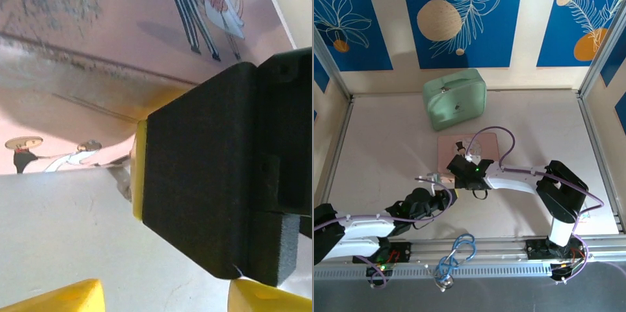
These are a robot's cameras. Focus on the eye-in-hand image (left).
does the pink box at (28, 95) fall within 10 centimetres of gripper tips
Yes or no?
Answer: Yes.
